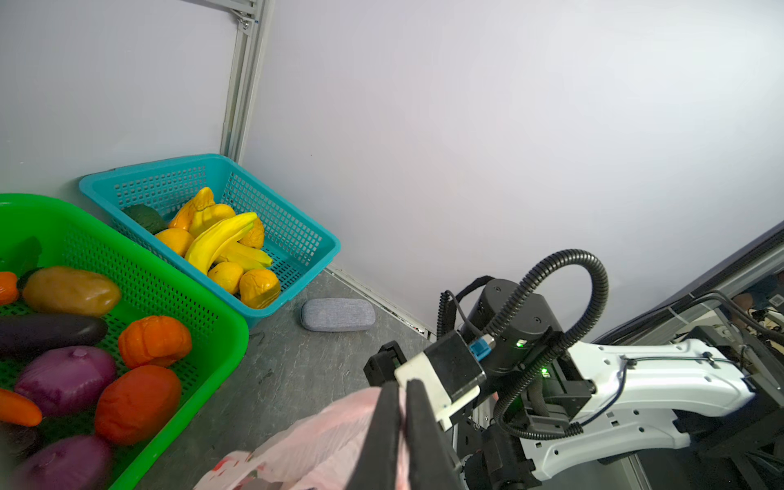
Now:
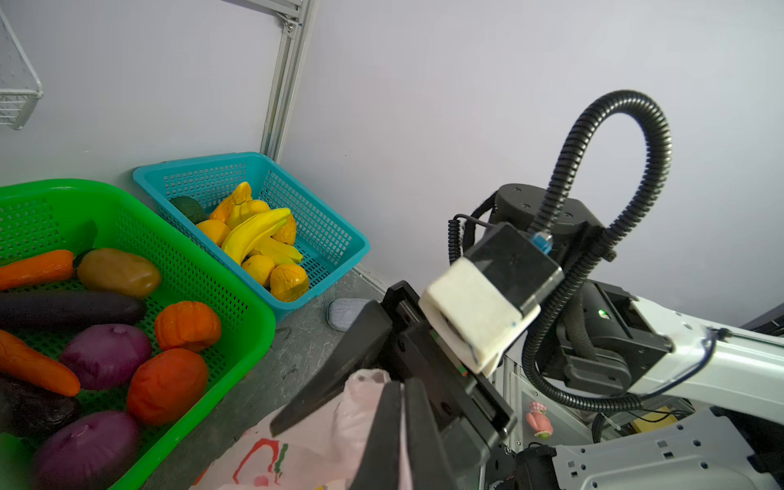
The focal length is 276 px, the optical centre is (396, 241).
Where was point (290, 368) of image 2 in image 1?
[265, 373]
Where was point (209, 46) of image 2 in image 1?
[157, 46]
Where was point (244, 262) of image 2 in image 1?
[211, 270]
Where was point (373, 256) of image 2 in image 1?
[345, 253]
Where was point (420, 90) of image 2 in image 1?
[383, 91]
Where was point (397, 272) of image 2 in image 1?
[370, 268]
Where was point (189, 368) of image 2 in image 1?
[160, 384]
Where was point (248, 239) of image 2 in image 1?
[214, 246]
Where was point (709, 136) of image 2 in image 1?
[638, 138]
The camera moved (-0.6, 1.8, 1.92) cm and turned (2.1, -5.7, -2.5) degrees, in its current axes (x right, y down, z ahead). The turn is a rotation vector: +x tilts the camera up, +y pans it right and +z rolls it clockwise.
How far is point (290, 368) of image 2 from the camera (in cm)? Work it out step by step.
Same point in image 1: (265, 373)
Lens distortion: small, but non-square pixels can throw off triangulation
Depth ≈ 44.5 cm
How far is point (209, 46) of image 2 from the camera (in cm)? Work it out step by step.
Same point in image 1: (157, 46)
Lens distortion: small, but non-square pixels can throw off triangulation
Depth ≈ 45.5 cm
